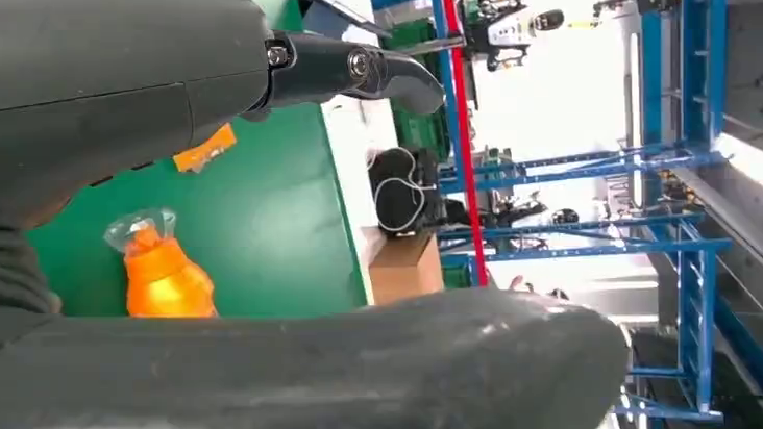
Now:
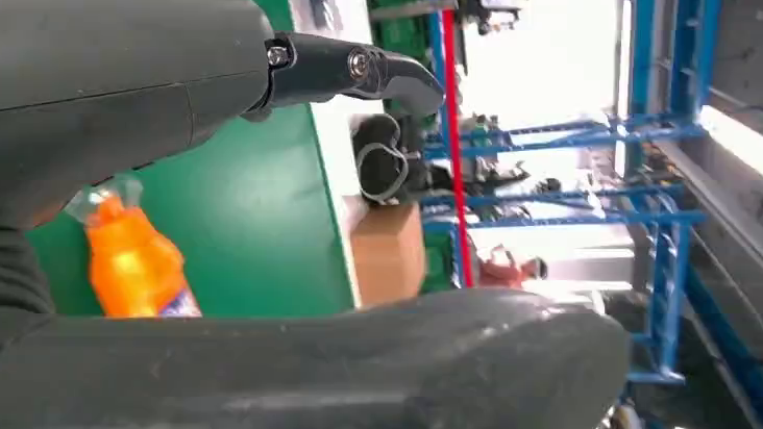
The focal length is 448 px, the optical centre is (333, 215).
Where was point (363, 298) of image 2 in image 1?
hidden
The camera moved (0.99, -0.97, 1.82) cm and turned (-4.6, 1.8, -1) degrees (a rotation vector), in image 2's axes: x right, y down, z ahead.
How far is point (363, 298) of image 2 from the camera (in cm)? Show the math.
In image 1: hidden, so can't triangulate
Estimated depth ≈ 111.0 cm
